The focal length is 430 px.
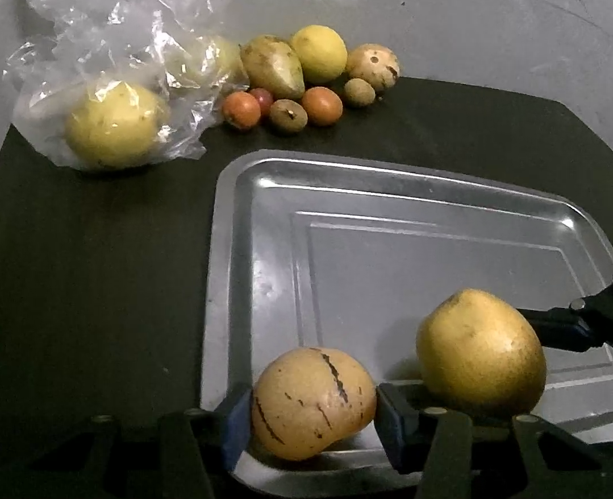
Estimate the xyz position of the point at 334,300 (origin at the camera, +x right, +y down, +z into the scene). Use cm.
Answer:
(1.5, 2.6, 22.2)

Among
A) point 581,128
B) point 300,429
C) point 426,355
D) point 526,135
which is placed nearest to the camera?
point 300,429

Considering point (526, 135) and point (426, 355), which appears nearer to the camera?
point (426, 355)

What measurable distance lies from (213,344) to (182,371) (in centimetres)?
2.2

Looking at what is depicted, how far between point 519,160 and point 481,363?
0.925ft

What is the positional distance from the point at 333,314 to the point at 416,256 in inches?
2.77

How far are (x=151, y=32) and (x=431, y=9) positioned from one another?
295mm

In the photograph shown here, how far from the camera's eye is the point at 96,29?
0.22 m

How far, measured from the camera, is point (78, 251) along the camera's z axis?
0.22 meters

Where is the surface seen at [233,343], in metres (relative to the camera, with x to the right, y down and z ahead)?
(-0.033, 0.042, 0.185)

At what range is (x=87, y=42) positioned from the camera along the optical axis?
223mm

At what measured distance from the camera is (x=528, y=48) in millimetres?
447

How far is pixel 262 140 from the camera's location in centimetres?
30.8

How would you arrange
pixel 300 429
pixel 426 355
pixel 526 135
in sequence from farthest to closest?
pixel 526 135 > pixel 426 355 > pixel 300 429

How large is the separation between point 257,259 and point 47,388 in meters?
0.13

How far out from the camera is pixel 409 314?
224 millimetres

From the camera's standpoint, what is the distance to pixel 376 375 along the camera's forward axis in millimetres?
196

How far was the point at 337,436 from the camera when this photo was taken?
0.13 m

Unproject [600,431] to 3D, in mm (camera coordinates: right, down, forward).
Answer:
(159, 94, 174)

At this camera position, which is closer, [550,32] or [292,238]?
[292,238]

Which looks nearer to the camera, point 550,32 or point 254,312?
point 254,312

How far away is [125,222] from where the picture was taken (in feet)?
0.78

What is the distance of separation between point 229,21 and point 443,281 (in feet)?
0.94
